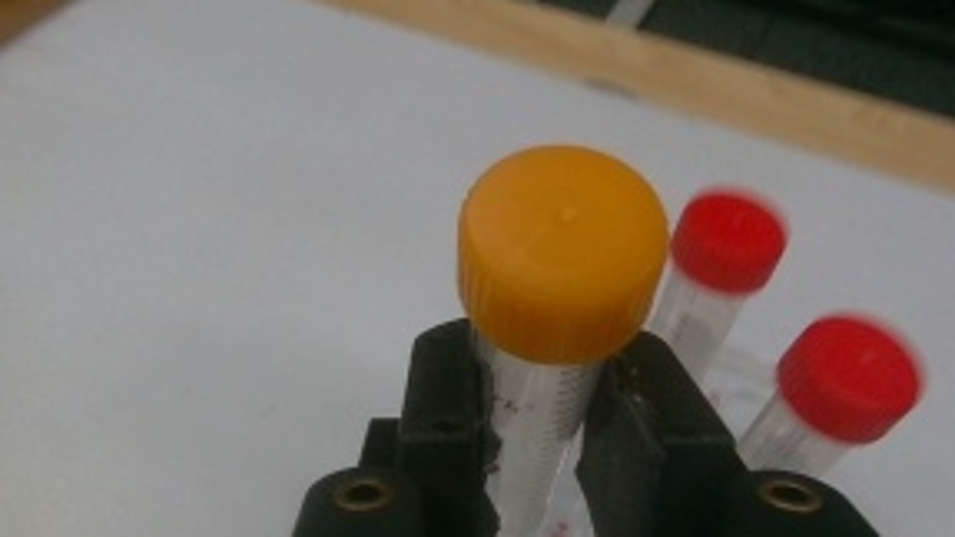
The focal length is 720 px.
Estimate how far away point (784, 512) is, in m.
0.067
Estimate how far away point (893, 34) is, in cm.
157.4
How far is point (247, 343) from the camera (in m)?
0.271
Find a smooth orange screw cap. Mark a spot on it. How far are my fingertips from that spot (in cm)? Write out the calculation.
Where the fingertips would meet: pixel (519, 399), depth ~ 11.2 cm
Smooth orange screw cap: pixel (565, 227), depth ~ 6.3 cm
Ahead = object depth - fingertip depth = 6.3 - 11.2 = -4.9 cm
Right of the fingertips ~ 0.0 cm
Down from the fingertips ~ -1.9 cm
Straight-line distance = sqrt(ahead**2 + right**2 + down**2) = sqrt((-4.9)**2 + 0.0**2 + (-1.9)**2) = 5.3 cm
